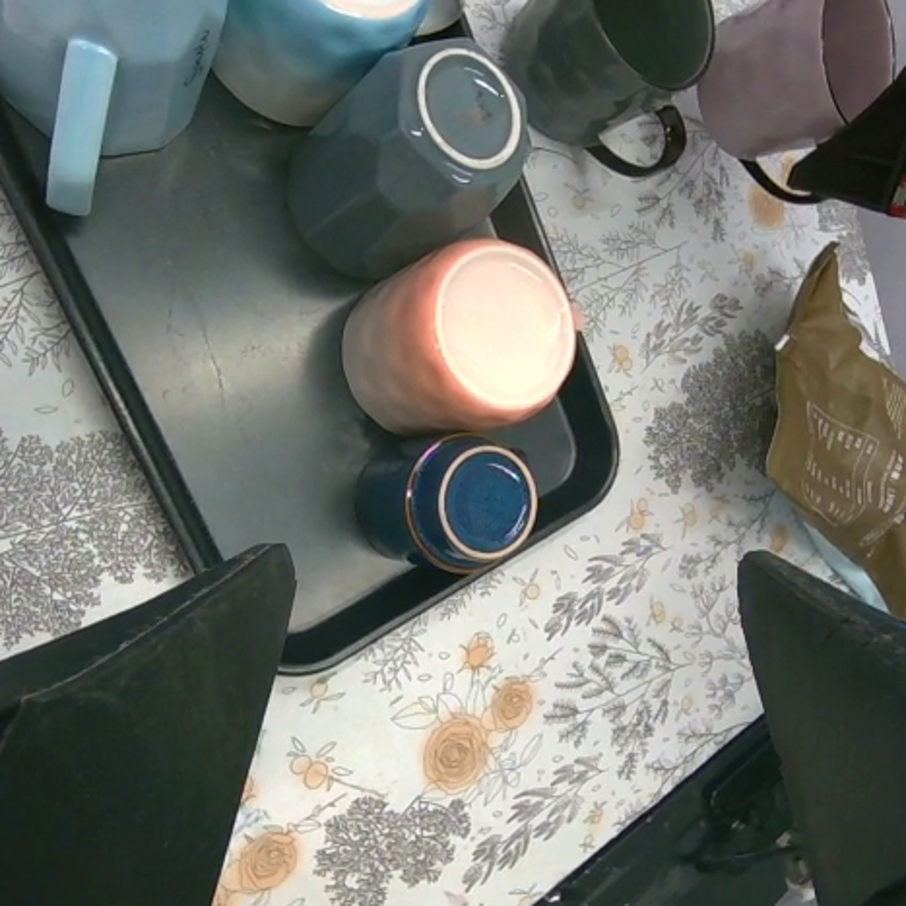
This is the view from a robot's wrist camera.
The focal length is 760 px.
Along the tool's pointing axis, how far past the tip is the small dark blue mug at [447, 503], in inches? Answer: 4.6 in
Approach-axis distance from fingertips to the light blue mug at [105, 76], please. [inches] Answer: 7.4 in
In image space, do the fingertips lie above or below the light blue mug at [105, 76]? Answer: below
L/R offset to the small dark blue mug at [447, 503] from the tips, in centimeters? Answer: left by 3.0 cm
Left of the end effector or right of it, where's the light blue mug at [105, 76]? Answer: left
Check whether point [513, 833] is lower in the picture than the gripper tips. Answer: yes
